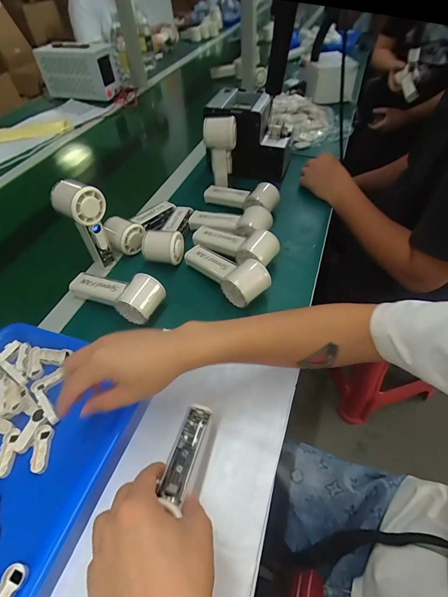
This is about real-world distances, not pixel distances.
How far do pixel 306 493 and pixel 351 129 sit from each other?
0.951 metres

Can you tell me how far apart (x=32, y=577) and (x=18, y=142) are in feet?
3.614

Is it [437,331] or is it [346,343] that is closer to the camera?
[437,331]

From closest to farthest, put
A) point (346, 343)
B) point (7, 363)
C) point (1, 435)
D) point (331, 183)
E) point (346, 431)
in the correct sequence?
point (346, 343) < point (1, 435) < point (7, 363) < point (331, 183) < point (346, 431)

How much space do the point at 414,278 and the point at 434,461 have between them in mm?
749

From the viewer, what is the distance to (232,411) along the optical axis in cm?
38.6

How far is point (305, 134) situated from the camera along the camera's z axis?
2.893 feet

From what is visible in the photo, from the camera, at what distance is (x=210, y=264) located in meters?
0.518

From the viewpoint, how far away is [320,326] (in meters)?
0.340

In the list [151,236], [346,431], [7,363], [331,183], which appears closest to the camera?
[7,363]

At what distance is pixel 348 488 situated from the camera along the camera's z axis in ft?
1.497

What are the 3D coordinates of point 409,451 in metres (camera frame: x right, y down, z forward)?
(0.590, 0.486, 1.011)

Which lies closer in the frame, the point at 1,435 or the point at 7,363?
the point at 1,435

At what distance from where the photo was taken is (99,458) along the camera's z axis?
364 millimetres

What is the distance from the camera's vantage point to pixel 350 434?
3.548 ft

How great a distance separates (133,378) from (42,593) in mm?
204

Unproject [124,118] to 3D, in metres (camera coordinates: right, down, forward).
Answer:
(-0.398, -0.724, 1.277)

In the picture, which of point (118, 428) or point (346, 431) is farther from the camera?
point (346, 431)

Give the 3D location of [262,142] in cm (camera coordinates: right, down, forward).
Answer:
(8.6, -34.7, 70.8)

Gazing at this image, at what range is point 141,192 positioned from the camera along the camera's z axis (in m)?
1.591

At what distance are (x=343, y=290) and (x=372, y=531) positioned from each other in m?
0.552

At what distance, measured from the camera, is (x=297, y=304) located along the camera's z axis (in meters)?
0.514

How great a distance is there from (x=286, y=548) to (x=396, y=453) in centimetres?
72.8
